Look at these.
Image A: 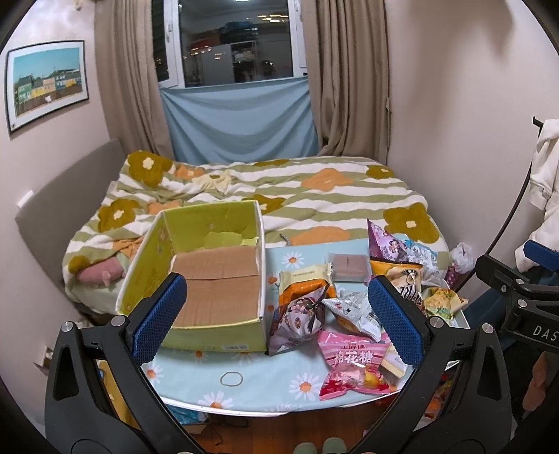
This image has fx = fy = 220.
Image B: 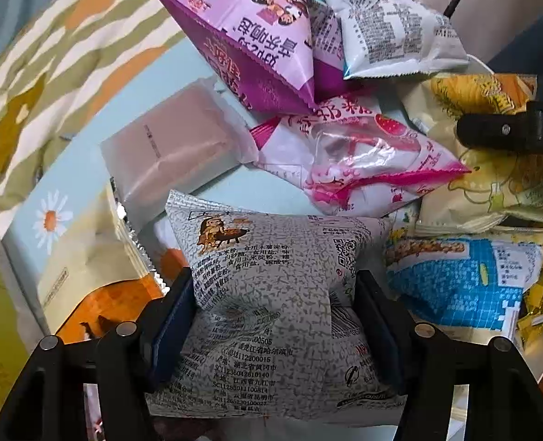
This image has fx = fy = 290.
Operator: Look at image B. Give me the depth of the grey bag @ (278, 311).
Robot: 3.3in
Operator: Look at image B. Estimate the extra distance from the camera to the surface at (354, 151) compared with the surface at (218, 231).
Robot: 1.0in
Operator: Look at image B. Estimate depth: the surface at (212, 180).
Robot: 7.1in
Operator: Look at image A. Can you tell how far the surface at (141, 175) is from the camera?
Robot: 42.2in
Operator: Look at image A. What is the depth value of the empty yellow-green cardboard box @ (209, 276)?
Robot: 17.9in
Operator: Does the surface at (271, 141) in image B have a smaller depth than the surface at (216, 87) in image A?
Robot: Yes
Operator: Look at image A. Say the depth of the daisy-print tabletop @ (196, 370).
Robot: 11.1in
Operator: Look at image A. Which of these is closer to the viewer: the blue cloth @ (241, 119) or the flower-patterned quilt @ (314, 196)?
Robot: The flower-patterned quilt
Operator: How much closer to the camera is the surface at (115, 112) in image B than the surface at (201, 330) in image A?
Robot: 1.7in
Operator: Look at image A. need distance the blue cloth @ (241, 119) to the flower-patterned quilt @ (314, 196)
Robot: 36.5in
